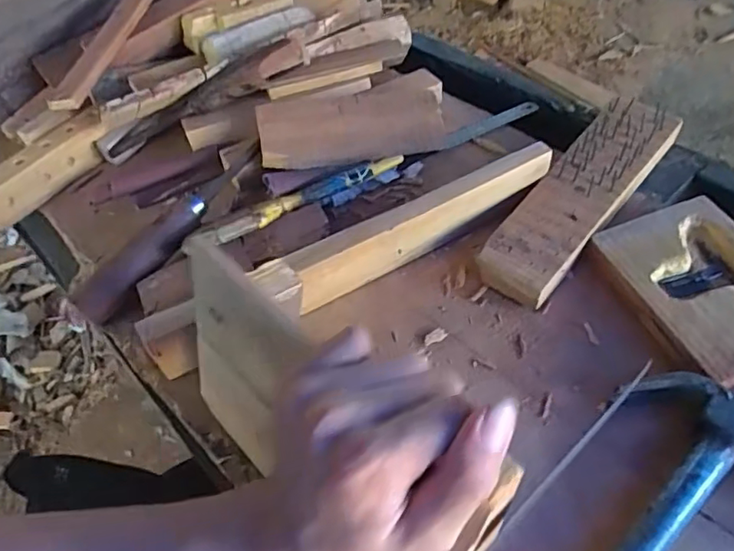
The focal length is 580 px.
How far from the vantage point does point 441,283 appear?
476mm

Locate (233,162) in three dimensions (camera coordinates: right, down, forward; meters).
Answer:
(-0.126, -0.107, 0.547)

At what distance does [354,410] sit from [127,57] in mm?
532

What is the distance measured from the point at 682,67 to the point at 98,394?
181.2 centimetres

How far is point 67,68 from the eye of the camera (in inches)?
25.00

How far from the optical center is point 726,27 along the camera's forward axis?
183.7cm

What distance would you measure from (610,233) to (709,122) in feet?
4.508

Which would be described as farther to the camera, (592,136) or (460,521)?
(592,136)

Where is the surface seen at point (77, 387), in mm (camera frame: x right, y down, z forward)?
(-633, 244, 1273)

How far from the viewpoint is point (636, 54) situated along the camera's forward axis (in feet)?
5.859

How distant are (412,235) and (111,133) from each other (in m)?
0.344

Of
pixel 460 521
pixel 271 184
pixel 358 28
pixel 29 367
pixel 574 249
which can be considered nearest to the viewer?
pixel 460 521

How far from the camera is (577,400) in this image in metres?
0.397

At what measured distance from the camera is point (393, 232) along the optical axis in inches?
17.95

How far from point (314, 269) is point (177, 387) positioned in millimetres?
137

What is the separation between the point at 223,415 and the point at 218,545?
0.416ft

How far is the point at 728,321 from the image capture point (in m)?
0.403

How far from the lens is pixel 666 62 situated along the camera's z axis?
175.0 centimetres

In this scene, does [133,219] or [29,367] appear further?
[29,367]

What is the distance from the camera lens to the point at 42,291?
4.822 ft

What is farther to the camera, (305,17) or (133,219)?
(305,17)

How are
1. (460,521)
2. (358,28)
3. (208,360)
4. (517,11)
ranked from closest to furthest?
(460,521) → (208,360) → (358,28) → (517,11)

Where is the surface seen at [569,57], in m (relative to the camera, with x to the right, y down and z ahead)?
(0.633, -0.680, 1.817)
